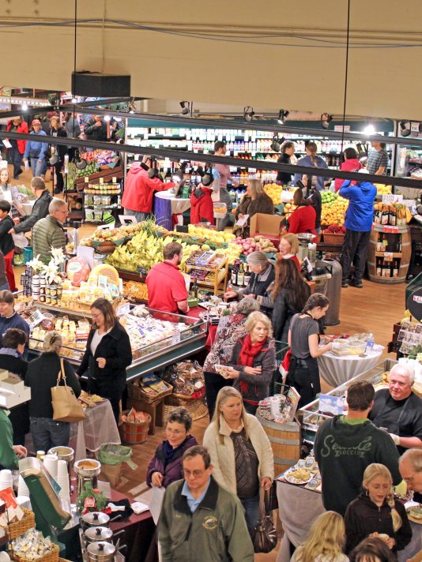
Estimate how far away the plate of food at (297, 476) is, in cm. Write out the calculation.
Opposite edges: (281, 477), (312, 477)
Physical size ≈ 21.1 cm
Size in the image = 312 - 281 = 31 px
Focal length ≈ 930 px
Distance = focal length · physical size / size in the image = 930 · 21.1 / 31 = 633.0 cm
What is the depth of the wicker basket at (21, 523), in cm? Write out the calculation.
Opposite edges: (6, 531), (33, 513)
Physical size ≈ 18.7 cm
Size in the image = √((33 - 6)² + (531 - 513)²) = 32 px
Distance = focal length · physical size / size in the image = 930 · 18.7 / 32 = 543.5 cm
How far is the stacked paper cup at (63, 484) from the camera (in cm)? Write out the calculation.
Opposite edges: (61, 459), (63, 501)
Physical size ≈ 26.7 cm
Size in the image = √((63 - 61)² + (501 - 459)²) = 42 px
Distance = focal length · physical size / size in the image = 930 · 26.7 / 42 = 591.2 cm
